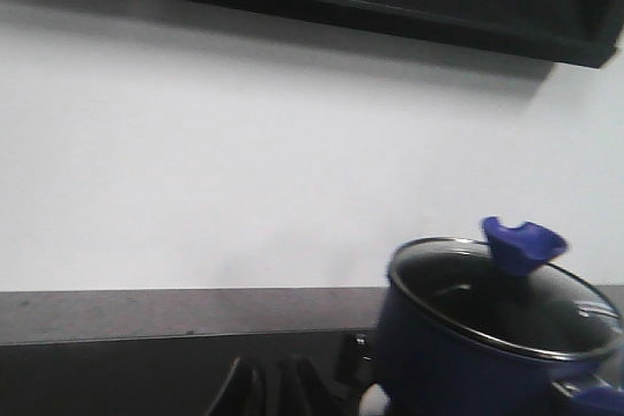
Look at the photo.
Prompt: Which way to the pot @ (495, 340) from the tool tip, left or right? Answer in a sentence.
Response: In the photo, the pot @ (495, 340) is found to the right of the gripper.

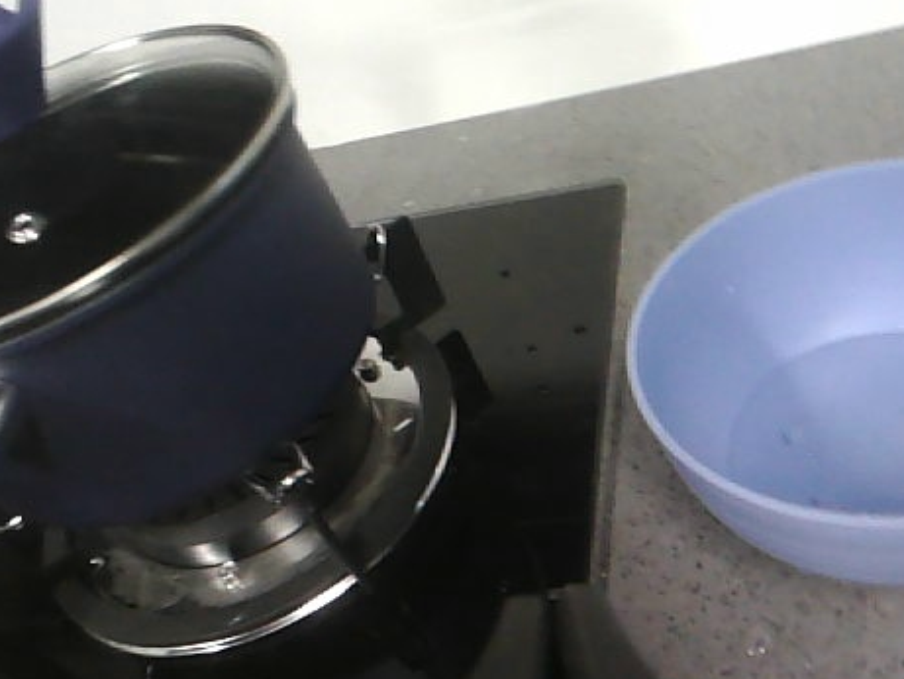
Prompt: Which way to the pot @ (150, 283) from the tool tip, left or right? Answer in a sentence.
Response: In the photo, the pot @ (150, 283) is found to the left of the gripper.

